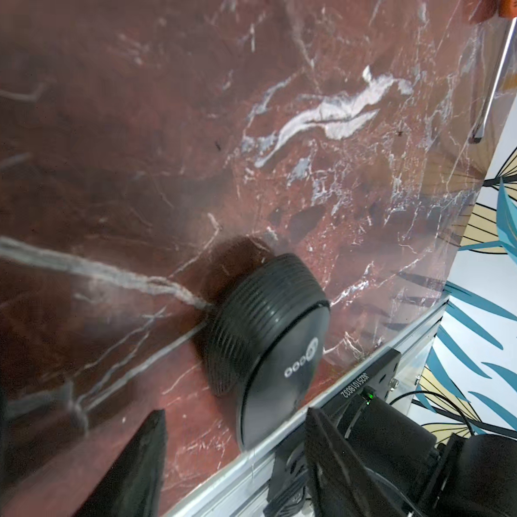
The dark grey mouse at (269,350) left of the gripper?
No
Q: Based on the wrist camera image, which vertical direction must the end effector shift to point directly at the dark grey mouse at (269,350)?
up
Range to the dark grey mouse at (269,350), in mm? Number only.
100
